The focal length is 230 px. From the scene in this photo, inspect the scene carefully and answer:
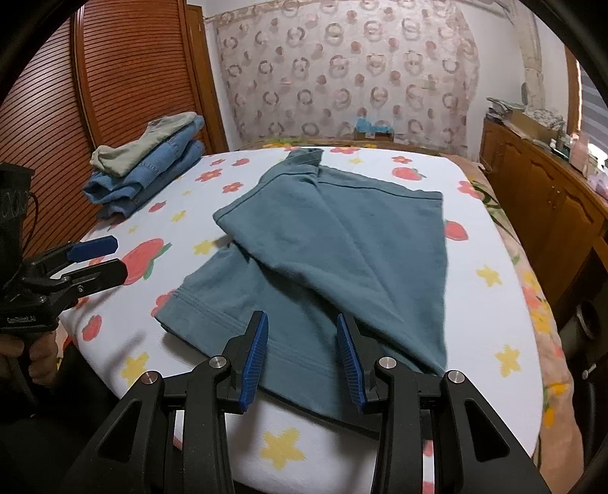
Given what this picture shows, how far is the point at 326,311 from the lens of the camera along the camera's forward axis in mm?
151

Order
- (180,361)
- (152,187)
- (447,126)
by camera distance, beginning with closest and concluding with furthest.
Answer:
(180,361) → (152,187) → (447,126)

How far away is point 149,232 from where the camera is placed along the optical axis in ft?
0.940

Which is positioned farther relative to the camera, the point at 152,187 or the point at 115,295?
the point at 152,187

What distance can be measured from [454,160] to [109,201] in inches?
59.52

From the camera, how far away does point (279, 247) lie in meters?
0.188

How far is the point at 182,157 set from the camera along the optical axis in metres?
0.425

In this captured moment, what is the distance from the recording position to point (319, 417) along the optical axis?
11.2cm

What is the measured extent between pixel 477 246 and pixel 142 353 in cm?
33.1

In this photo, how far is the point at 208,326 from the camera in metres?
0.143

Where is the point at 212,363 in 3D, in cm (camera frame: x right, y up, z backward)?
(-3.2, -3.6, -7.5)

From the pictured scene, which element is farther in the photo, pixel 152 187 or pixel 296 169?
pixel 152 187

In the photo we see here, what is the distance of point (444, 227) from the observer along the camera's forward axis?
0.222 m

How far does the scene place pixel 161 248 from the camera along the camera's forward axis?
0.251 metres

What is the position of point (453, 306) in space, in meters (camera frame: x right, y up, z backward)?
(0.119, -0.035, -0.158)

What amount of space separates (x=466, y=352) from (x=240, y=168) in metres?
0.428

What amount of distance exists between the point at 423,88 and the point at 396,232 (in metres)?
1.954

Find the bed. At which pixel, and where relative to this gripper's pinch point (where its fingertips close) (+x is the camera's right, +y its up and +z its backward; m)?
(494, 315), offset (0.156, -0.007, -0.014)
